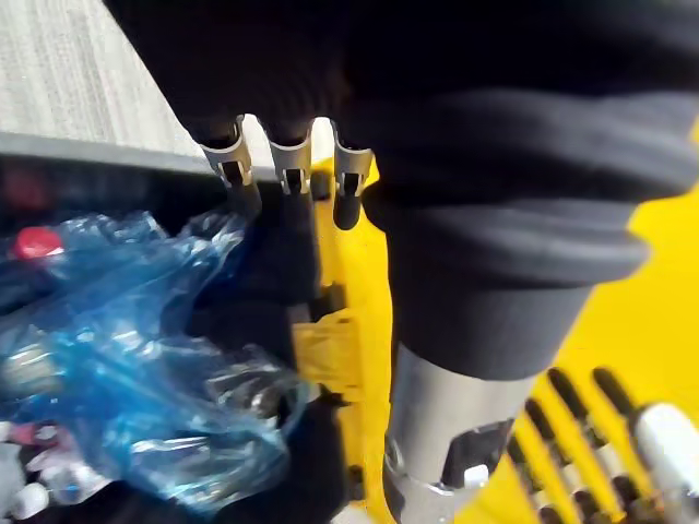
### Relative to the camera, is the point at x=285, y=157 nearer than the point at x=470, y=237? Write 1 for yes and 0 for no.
0

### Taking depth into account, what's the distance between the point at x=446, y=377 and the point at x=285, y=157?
The real-world distance between the point at x=446, y=377 and the point at x=285, y=157 is approximately 4.6 inches.

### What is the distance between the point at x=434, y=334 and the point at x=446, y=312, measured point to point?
Measured in 3D, the distance from the point at x=434, y=334 to the point at x=446, y=312 is 0.3 inches.

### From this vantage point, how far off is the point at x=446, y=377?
The camera's distance to the point at x=446, y=377 comes out to 3.3 inches.

